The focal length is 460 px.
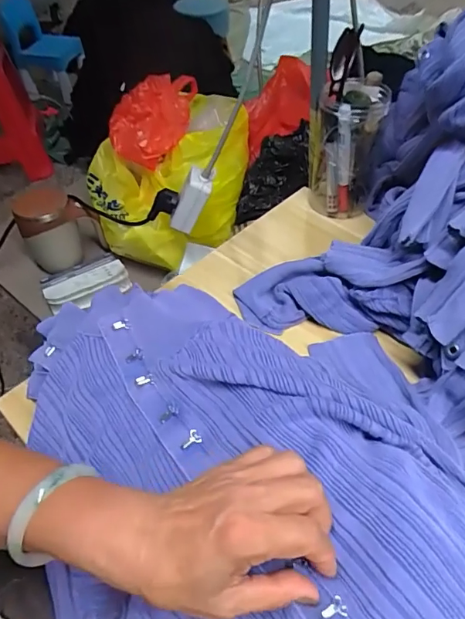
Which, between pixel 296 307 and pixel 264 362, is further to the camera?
pixel 296 307

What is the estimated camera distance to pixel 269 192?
2.630ft

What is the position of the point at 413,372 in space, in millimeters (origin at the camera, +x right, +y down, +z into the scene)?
(184, 64, 469)

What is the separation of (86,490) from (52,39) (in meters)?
2.01

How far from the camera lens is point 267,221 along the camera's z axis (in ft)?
2.01

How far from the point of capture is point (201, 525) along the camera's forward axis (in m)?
0.26

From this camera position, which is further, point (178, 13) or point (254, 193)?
point (178, 13)

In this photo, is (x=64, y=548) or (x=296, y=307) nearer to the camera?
(x=64, y=548)

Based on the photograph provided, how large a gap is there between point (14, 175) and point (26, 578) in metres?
1.70

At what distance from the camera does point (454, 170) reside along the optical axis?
1.361 feet

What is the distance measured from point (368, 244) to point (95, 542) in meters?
0.40

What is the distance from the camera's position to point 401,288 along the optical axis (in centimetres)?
46.2

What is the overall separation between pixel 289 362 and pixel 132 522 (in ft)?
0.57

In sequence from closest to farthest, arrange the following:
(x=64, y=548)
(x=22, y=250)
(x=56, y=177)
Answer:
1. (x=64, y=548)
2. (x=22, y=250)
3. (x=56, y=177)

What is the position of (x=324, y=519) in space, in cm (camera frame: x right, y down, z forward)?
(5.6, 12.8, 28.3)

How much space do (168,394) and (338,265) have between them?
23.4cm

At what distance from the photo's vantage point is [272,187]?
0.80 m

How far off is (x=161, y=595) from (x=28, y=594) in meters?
0.24

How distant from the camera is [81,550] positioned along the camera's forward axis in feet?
0.91

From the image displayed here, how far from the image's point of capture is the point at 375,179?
2.011 feet

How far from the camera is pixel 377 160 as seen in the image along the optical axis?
0.60 metres

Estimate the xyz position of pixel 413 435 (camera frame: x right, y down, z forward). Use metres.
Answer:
(0.126, 0.088, 0.323)

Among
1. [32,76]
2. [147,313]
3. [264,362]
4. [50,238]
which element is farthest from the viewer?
[32,76]
